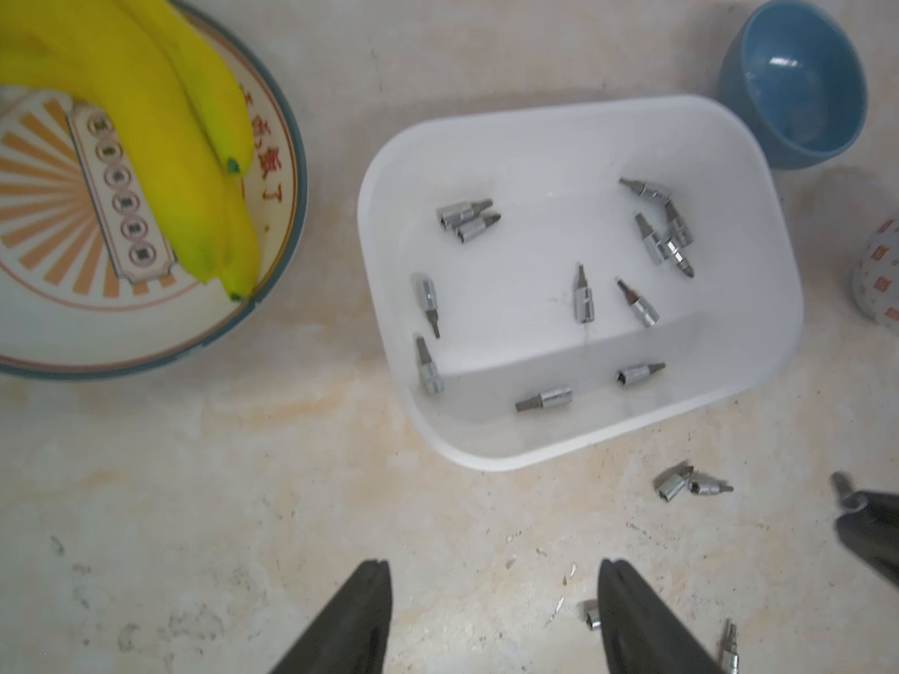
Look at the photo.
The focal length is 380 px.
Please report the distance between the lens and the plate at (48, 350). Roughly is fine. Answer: 7 inches
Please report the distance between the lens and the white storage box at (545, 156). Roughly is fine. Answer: 9 inches
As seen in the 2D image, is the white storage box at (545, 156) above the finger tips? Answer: yes
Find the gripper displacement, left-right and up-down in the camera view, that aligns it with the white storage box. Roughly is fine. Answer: 2 inches right, 3 inches up
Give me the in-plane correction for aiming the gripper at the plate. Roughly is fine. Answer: 8 inches left, 0 inches up
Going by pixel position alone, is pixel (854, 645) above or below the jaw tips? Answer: below
